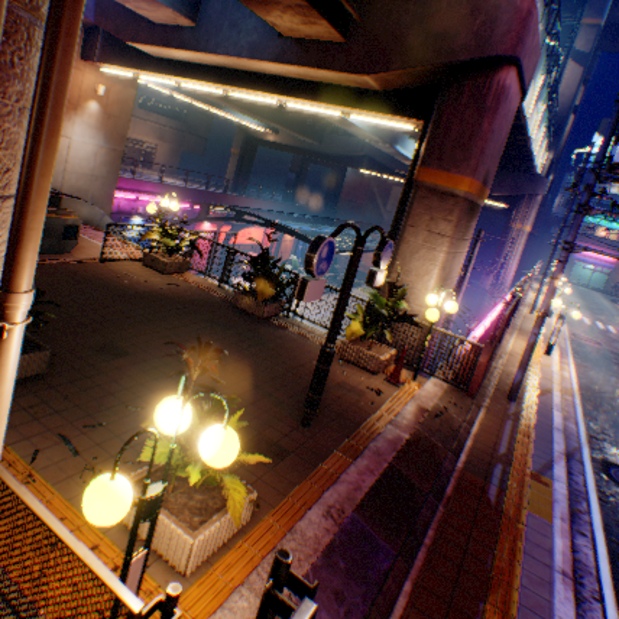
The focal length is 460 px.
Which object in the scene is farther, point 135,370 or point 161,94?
point 161,94

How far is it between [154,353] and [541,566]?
22.1ft

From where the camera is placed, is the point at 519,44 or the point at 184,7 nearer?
the point at 519,44

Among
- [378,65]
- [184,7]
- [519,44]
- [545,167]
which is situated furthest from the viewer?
[545,167]

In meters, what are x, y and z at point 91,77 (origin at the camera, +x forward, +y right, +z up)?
(18.99, -9.79, 10.41)

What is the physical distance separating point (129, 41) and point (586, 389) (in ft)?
64.7

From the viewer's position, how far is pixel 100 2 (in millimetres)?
15418

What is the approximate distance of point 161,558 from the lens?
4748 millimetres

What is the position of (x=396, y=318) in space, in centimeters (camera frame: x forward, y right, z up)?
(1107, 200, -14)

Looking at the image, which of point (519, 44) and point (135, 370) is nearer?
point (135, 370)

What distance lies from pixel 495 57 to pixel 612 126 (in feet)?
10.4

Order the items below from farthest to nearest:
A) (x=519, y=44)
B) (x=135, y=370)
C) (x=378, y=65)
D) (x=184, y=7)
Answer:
(x=184, y=7)
(x=378, y=65)
(x=519, y=44)
(x=135, y=370)

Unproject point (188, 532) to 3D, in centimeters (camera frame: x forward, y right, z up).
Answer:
(453, -114, -202)

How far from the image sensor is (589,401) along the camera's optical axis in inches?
601

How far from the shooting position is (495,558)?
658 centimetres

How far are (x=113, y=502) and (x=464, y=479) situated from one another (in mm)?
6753

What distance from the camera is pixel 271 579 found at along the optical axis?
236cm

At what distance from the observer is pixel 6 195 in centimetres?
201

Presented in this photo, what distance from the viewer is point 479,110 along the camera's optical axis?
1095 centimetres

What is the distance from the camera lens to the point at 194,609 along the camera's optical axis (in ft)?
14.4

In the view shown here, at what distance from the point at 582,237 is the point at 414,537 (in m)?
70.7

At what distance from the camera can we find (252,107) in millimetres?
34556

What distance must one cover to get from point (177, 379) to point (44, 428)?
2.42 metres
